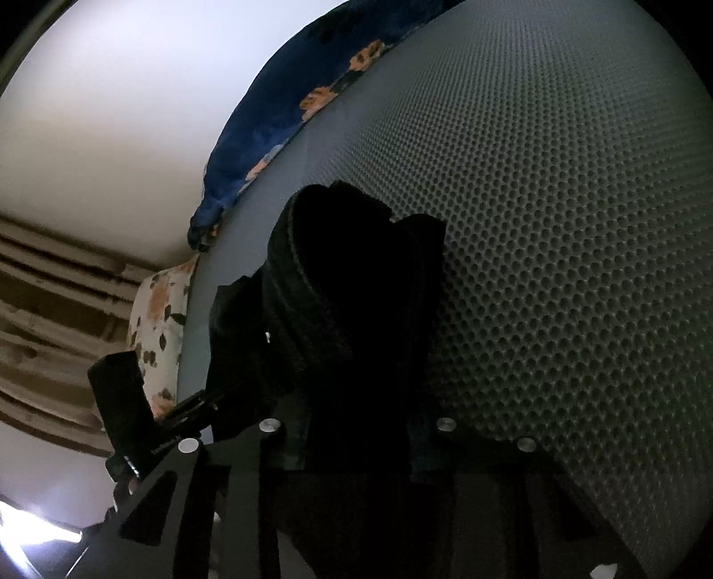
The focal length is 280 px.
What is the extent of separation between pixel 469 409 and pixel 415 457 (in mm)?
48

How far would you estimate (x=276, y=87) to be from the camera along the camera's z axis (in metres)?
0.302

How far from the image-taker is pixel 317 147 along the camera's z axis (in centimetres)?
30.2

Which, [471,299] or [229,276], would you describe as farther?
[229,276]

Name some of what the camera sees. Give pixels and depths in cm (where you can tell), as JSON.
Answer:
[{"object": "dark blue floral blanket", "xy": [290, 112], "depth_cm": 33.3}, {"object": "pants", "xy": [357, 290]}, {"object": "mat", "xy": [557, 223], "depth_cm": 9.2}, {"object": "floral pillow", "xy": [156, 312], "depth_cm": 75.9}]

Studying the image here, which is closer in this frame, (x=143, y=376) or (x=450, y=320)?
(x=450, y=320)

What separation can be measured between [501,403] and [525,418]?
0.043ft

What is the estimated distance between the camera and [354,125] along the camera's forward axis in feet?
0.813

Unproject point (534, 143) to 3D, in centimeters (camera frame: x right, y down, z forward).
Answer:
(9.5, -8.4, 10.4)

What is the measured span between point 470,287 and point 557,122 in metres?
0.110

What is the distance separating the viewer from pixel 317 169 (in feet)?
0.925

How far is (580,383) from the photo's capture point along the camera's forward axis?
0.240ft

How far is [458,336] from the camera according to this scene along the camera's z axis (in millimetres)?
120

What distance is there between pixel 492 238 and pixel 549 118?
0.085 m

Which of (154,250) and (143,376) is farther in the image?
(154,250)

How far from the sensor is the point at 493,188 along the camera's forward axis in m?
0.120

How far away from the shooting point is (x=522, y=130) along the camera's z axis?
4.35 inches

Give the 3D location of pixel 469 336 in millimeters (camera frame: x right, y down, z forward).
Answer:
(51, 15, 116)
